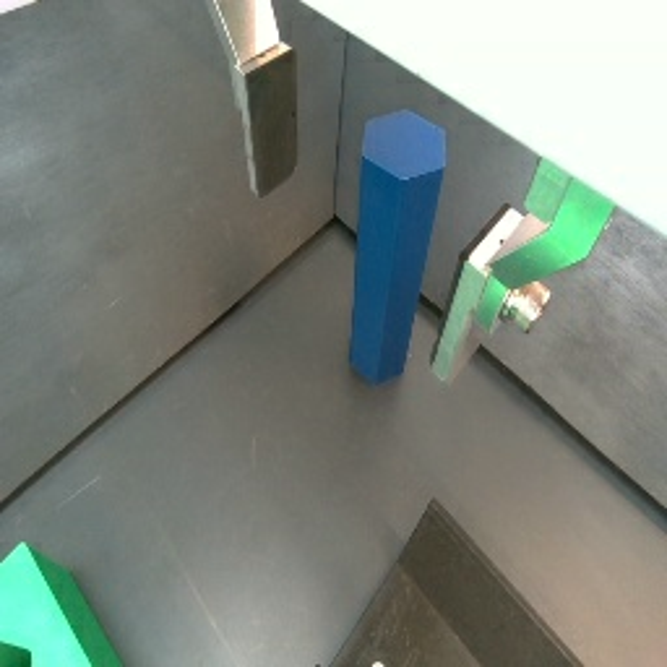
the spot at pixel x=136, y=439 z distance from camera	30.6cm
the spot at pixel x=222, y=269 z distance from camera	35.1cm
lens-to-spot at pixel x=123, y=366 distance	31.3cm
